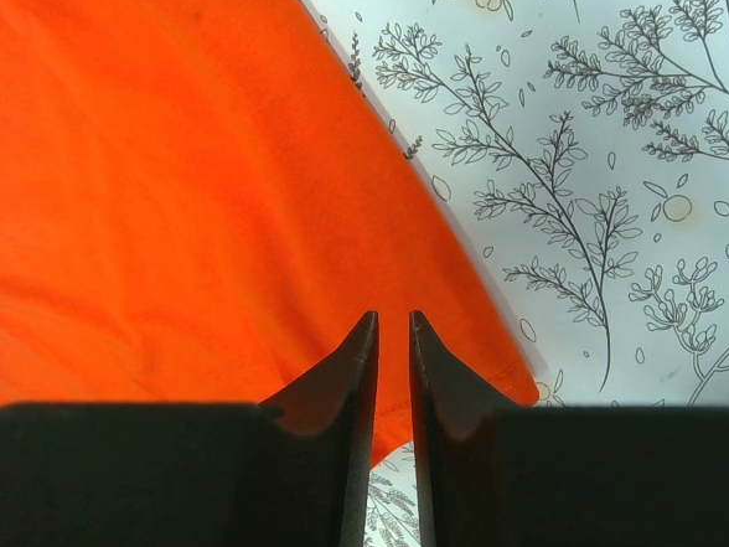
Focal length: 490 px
Q: Where along the depth axis is the orange-red fabric at (x=211, y=204), counting from the camera (centimetres)?
A: around 21.1 cm
Q: Which way must you shift to be aligned with the orange-red fabric at (x=211, y=204): left or right?
A: left
